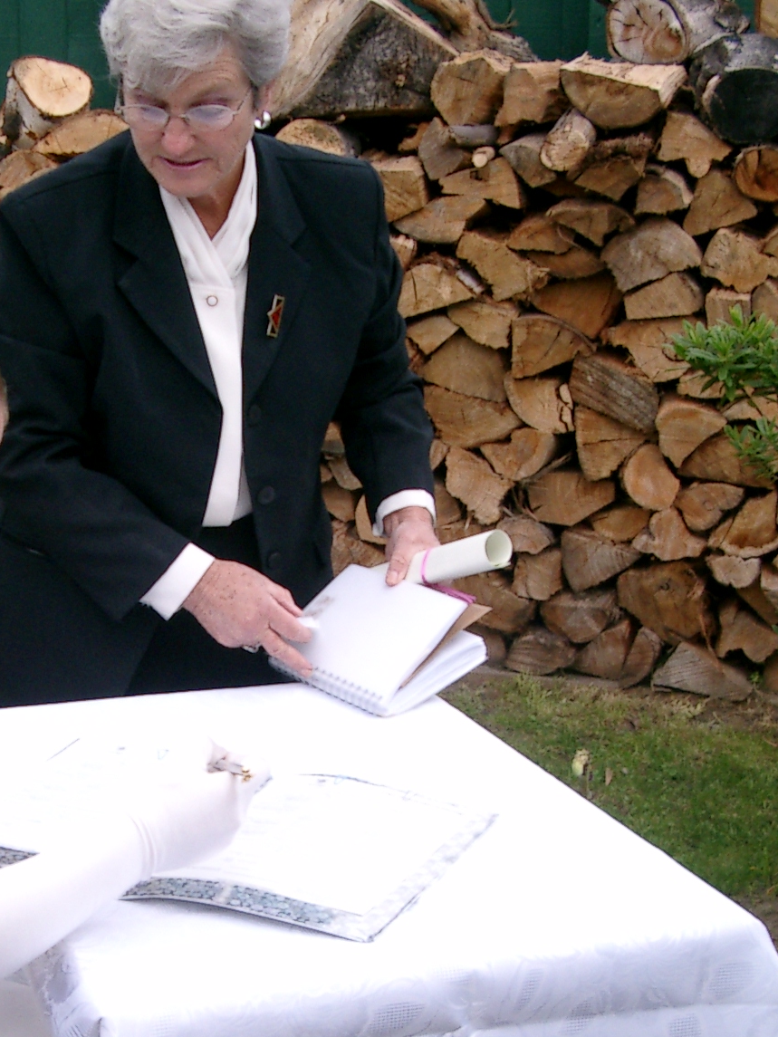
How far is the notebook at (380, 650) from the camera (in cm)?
254.0
